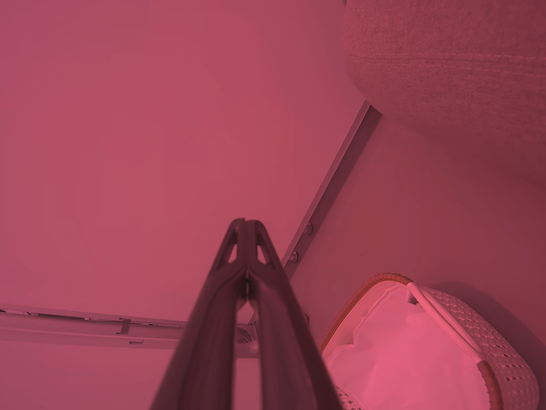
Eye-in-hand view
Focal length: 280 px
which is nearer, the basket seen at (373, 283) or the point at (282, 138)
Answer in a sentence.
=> Measured from the camera, the closer of the basket seen at (373, 283) and the point at (282, 138) is the basket seen at (373, 283).
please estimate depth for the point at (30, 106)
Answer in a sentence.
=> In this image, the depth of the point at (30, 106) is roughly 47.6 centimetres.
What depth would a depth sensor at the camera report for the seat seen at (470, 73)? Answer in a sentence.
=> The z-distance from the camera to the seat seen at (470, 73) is 19.8 centimetres.
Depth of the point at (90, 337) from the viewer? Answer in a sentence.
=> In this image, the depth of the point at (90, 337) is roughly 67.1 centimetres.
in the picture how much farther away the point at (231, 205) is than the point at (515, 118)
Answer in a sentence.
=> From the viewpoint, the point at (231, 205) is farther than the point at (515, 118) by approximately 52.7 centimetres.
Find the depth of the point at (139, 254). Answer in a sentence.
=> The point at (139, 254) lies at roughly 71.2 centimetres from the camera.
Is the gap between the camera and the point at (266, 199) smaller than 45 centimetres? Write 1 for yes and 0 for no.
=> 0
